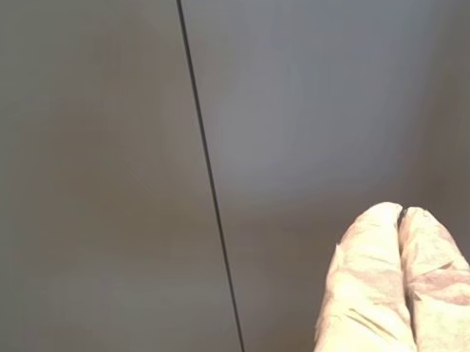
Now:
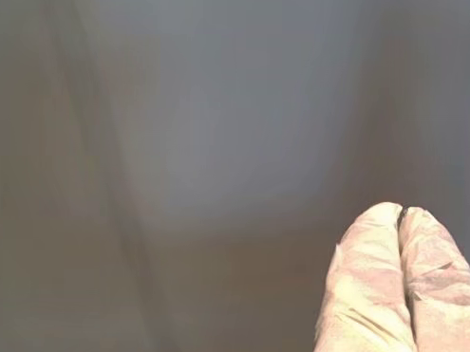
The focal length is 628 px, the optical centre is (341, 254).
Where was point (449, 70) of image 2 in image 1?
out of view
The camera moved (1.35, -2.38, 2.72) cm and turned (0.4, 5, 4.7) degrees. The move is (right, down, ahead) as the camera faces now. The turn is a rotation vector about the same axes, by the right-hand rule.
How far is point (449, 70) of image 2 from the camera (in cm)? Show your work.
In image 1: out of view, so can't triangulate
Estimated depth ≈ 70.3 cm
